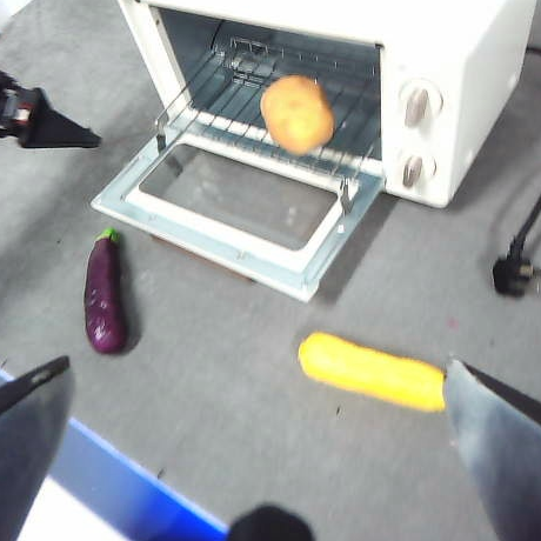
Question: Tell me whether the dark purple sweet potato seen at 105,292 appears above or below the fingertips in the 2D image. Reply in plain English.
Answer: In the 2D image, the dark purple sweet potato seen at 105,292 is above the fingertips.

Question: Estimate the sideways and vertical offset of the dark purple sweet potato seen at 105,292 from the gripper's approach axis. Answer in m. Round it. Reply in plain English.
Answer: The in-plane displacement from the gripper axis to the dark purple sweet potato seen at 105,292 amounts to 0.16 meters left and 0.15 meters down.

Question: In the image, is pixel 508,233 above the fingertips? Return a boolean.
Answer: True.

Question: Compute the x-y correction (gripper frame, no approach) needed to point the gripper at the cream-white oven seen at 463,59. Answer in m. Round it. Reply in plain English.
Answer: In the gripper frame, pointing the fingers straight at the cream-white oven seen at 463,59 calls for a shift of 0.15 meters right and 0.07 meters up.

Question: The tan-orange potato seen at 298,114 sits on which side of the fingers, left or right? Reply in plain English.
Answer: With respect to the fingers, the tan-orange potato seen at 298,114 is located on the right.

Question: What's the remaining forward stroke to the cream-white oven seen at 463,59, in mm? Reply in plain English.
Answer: Measured along the approach axis, the fingertips are short of the cream-white oven seen at 463,59 by 298 millimeters.

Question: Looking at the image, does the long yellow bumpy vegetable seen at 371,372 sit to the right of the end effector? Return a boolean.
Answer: true

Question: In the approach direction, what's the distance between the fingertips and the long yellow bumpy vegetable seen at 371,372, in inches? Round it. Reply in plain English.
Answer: Along where the gripper points, the separation between its tips and the long yellow bumpy vegetable seen at 371,372 is 10 inches.

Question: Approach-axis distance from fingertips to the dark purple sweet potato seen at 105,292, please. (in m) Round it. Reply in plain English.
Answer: Along the gripper's pointing direction, the dark purple sweet potato seen at 105,292 lies ahead of the fingertips by 0.38 meters.

